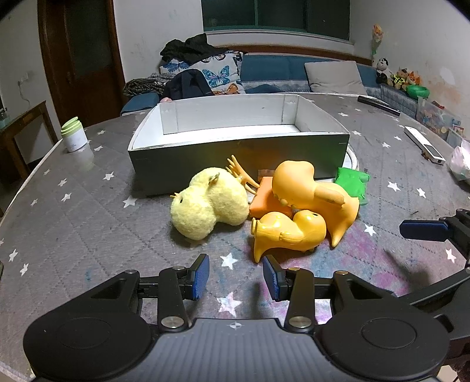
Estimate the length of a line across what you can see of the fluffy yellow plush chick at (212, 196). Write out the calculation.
Physical size ≈ 5.5 cm
Endpoints: (202, 170), (222, 222)
Size in pixels = √((222 - 202)² + (222 - 170)²) = 56 px
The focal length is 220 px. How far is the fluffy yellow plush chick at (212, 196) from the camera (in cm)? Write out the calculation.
Depth = focal length · physical size / size in pixels = 220 · 5.5 / 56 = 21.6 cm
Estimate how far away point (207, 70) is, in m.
1.402
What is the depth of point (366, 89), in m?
1.773
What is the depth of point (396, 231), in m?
0.211
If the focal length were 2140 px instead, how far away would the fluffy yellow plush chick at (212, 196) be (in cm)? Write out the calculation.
Depth = focal length · physical size / size in pixels = 2140 · 5.5 / 56 = 210.2 cm
